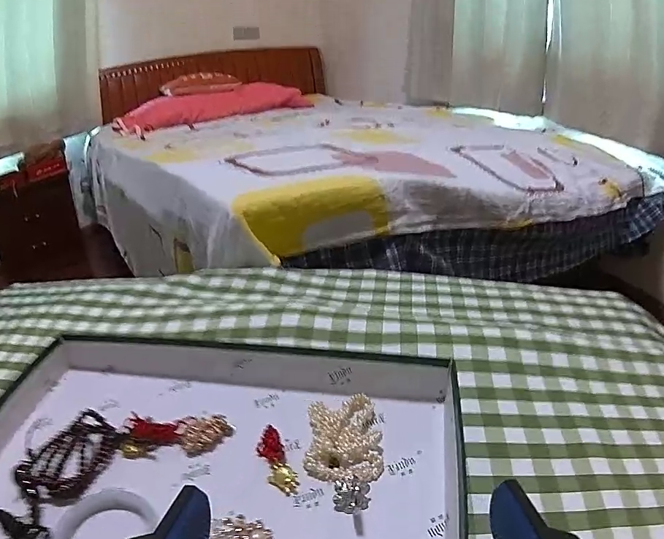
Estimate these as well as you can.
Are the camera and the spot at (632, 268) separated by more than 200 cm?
nope
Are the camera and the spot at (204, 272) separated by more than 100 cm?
nope
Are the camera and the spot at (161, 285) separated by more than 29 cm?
yep
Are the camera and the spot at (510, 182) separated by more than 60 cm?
yep
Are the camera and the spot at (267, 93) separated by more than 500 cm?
nope
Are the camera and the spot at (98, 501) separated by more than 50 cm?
nope
